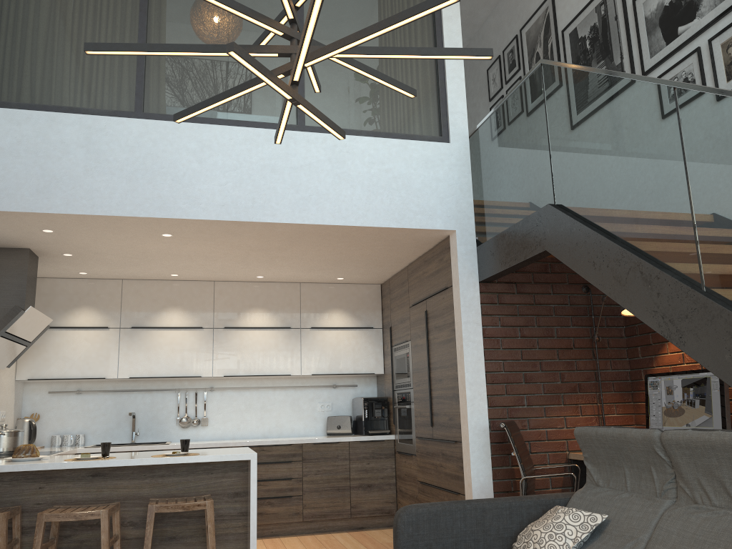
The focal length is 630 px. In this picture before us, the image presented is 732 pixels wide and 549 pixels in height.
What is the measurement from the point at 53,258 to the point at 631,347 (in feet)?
15.4

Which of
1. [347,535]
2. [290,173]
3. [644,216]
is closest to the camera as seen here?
[644,216]

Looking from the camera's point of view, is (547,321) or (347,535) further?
(347,535)

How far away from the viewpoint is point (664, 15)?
15.0 feet

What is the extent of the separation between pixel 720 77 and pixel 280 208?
3.01 meters

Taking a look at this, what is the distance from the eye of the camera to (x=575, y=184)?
359cm

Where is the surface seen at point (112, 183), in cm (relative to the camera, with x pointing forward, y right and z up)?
(421, -168, 61)

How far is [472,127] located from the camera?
25.8 feet

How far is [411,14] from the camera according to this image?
1.63m

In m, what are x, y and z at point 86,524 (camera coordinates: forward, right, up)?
(3.96, -1.74, -1.56)

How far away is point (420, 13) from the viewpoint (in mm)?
1615

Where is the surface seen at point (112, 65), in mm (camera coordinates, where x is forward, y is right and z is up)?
(4429, -1770, 1461)

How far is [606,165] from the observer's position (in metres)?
3.32

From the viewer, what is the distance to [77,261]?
537 centimetres

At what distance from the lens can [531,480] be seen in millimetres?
4194

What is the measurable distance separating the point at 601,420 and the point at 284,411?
3171mm

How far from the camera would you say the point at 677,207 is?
2815mm

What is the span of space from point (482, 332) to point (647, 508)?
6.94ft

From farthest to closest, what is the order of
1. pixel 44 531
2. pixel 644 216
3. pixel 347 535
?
1. pixel 347 535
2. pixel 44 531
3. pixel 644 216

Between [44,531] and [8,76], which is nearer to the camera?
[44,531]

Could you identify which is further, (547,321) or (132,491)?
(547,321)

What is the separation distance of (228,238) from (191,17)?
1.64m

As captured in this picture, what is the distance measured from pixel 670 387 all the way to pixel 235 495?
9.80 ft
